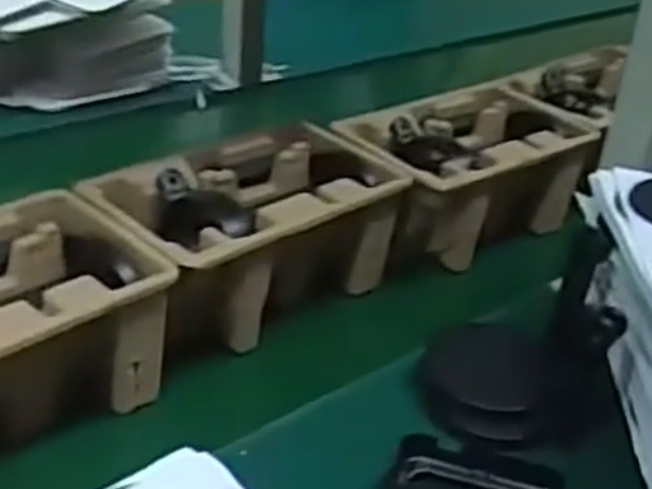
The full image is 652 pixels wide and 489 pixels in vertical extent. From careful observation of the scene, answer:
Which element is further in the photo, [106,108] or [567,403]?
[106,108]

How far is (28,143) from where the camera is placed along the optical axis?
42.23 inches

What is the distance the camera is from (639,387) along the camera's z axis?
596mm

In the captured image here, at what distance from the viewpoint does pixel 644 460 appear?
58.3cm

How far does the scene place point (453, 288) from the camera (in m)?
0.839

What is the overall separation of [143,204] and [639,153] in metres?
0.399

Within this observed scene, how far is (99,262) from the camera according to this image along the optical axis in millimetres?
621

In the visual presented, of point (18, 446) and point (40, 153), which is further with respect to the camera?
point (40, 153)

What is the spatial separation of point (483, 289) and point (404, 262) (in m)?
0.078

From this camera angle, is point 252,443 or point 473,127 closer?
point 252,443

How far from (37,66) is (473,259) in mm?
542

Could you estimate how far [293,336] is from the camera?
2.405 feet

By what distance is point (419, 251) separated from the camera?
2.727ft

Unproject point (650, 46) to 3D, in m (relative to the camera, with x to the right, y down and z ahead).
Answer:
(0.255, -0.156, 0.700)

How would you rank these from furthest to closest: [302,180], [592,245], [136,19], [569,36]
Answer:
1. [569,36]
2. [136,19]
3. [302,180]
4. [592,245]

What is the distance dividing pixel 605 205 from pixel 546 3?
1.088 m

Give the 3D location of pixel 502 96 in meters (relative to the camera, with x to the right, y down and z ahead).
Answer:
(0.181, -0.152, 0.922)

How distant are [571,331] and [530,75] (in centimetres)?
41.3

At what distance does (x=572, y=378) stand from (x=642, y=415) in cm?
6.9

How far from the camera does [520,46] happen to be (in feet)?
5.001

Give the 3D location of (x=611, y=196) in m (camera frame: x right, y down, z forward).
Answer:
(0.214, -0.036, 0.666)

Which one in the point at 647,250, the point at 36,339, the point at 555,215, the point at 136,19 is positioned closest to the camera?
the point at 36,339

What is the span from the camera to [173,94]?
1.134 metres
